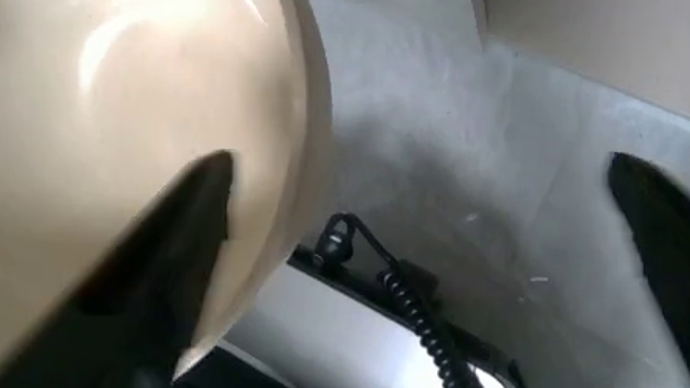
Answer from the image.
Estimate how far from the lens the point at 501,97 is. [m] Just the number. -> 0.607
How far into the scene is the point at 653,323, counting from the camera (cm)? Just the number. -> 56.7
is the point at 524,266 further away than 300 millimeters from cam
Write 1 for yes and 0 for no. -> 1
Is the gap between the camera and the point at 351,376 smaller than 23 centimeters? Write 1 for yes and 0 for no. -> 0
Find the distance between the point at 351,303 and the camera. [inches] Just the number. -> 17.2
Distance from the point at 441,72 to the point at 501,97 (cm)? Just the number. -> 8.2
